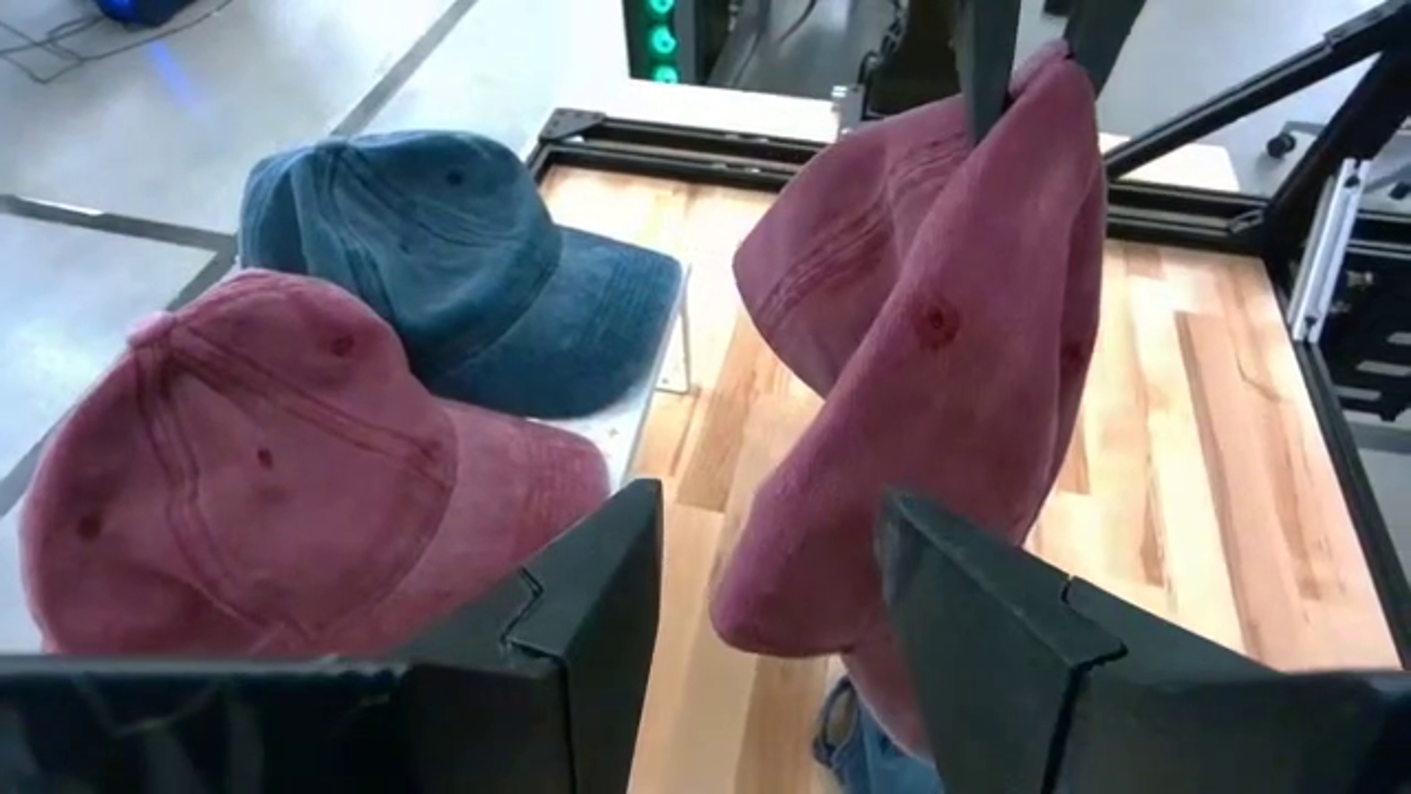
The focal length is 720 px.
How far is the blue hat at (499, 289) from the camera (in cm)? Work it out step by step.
Physical size ~ 22.3 cm
Edge pixels: (291, 150), (637, 382)
Size in pixels = sqrt((637 - 291)**2 + (382 - 150)**2) = 417 px
Depth = focal length * physical size / size in pixels = 720 * 22.3 / 417 = 38.5 cm
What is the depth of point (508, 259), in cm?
41.6
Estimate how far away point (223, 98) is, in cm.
255.7
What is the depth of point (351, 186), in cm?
39.1
